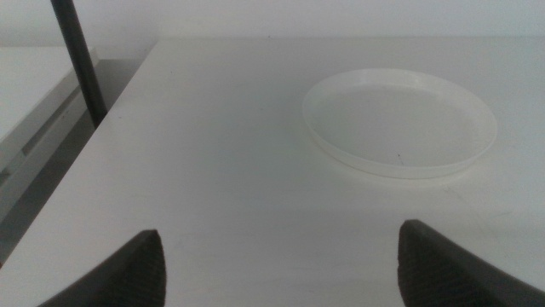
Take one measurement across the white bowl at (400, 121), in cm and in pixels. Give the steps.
True size ≈ 18.1 cm
Edges: (302, 104), (492, 142)
Apparent size = √((492 − 302)² + (142 − 104)²) = 194 px
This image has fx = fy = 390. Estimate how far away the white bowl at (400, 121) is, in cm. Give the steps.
Distance from the camera = focal length × true size / apparent size = 390 × 18.1 / 194 = 36.4 cm
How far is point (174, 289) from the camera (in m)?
0.25
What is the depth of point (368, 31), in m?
0.57
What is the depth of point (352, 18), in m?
0.56
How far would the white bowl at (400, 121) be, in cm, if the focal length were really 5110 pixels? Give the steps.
Distance from the camera = focal length × true size / apparent size = 5110 × 18.1 / 194 = 476.8 cm
